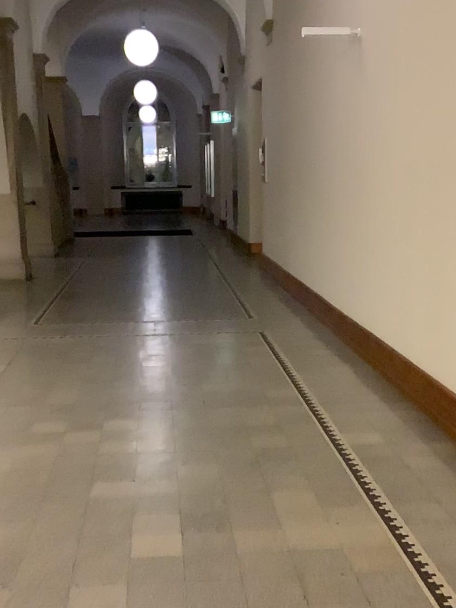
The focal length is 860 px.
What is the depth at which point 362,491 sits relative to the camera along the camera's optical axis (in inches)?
148

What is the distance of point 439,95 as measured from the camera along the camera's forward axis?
481 cm

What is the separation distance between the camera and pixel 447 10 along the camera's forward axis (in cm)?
466

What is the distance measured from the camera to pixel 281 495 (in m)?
3.73

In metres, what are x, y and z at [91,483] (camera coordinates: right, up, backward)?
(-0.62, -0.82, -3.88)

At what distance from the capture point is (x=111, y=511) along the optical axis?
3559mm

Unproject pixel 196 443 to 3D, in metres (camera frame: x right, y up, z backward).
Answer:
(-0.16, -0.72, -4.44)

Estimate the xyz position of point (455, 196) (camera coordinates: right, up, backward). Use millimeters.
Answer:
(1186, 559, -4551)

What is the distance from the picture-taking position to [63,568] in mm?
3046

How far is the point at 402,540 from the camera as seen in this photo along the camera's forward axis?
325cm

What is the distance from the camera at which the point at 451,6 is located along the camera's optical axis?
459 cm

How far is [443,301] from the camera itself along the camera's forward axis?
477 cm
